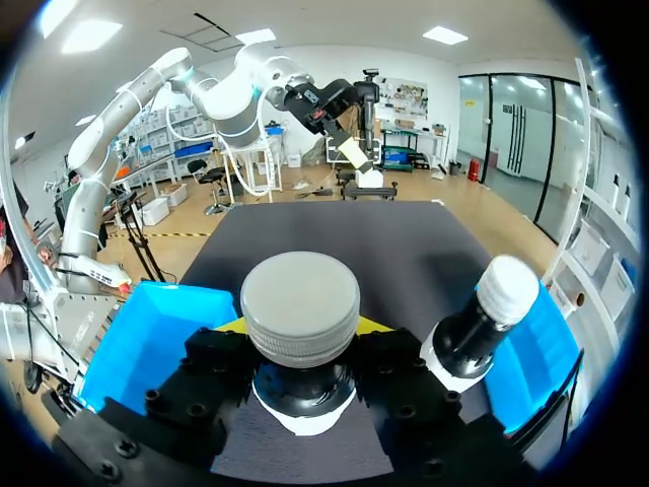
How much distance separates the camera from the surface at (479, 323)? approx. 0.09 metres
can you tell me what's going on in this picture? a black gripper holds a white-capped dark bottle over a dark table, with another bottle, blue bins and a white robot arm around it in a bright lab-like room.
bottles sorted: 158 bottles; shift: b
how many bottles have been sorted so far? 158 bottles
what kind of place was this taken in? a lab or workshop
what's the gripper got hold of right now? a dark bottle with a white cap
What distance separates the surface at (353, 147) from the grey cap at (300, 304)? approx. 0.26 metres
